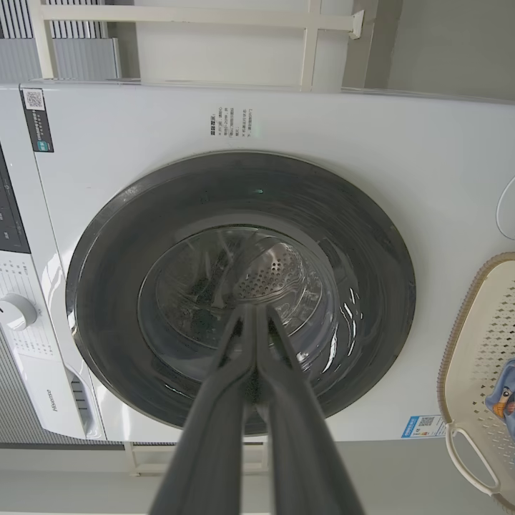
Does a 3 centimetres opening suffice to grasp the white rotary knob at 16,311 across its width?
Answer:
no
